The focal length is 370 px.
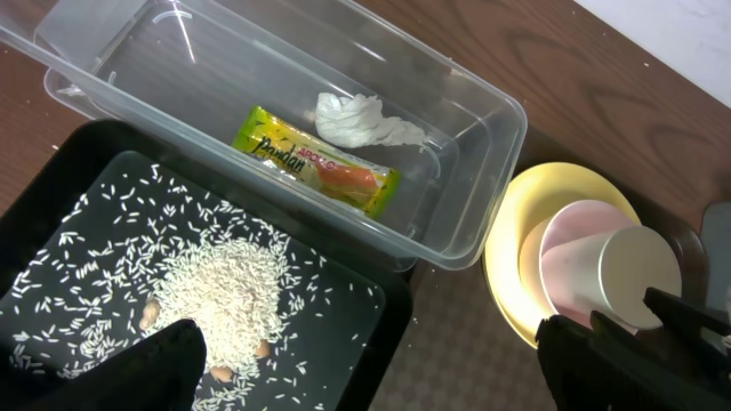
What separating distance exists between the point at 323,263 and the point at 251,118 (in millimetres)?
132

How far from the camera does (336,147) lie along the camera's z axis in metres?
0.314

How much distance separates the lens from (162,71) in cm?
30.8

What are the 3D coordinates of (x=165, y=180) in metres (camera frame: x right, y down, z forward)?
(-0.161, -0.020, 0.292)

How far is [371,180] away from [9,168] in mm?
269

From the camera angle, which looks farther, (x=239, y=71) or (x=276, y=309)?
(x=239, y=71)

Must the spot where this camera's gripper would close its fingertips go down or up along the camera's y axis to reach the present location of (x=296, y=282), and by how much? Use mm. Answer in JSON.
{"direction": "down", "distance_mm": 28}

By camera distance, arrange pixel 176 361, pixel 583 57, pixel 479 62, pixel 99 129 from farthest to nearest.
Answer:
pixel 583 57, pixel 479 62, pixel 99 129, pixel 176 361

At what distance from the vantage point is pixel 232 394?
0.903ft

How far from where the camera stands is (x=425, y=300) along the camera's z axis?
12.75 inches

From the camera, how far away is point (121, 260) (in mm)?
274

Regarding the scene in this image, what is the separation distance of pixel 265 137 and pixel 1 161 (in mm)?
190

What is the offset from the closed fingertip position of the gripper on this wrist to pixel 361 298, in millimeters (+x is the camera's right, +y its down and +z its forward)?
(-5, 44, 217)

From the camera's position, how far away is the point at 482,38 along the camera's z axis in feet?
1.303

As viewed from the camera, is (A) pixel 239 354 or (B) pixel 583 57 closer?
(A) pixel 239 354

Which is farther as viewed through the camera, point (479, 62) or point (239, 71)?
point (479, 62)

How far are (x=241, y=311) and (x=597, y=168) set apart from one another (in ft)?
1.263

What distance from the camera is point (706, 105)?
18.05 inches

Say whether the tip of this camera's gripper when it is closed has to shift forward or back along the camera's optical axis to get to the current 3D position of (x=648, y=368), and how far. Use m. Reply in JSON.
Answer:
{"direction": "back", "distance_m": 0.030}

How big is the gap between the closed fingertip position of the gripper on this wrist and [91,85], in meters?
0.211

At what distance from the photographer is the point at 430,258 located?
23.0 centimetres

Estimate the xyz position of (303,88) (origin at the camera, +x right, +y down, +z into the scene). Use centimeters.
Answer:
(-5.9, -10.6, 33.3)

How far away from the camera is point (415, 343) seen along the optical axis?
0.315 metres

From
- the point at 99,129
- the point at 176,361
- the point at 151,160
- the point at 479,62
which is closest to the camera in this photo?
the point at 176,361

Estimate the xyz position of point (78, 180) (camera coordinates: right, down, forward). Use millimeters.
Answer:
(-215, -19, 271)

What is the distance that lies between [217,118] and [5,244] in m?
0.168

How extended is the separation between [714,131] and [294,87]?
50.9 cm
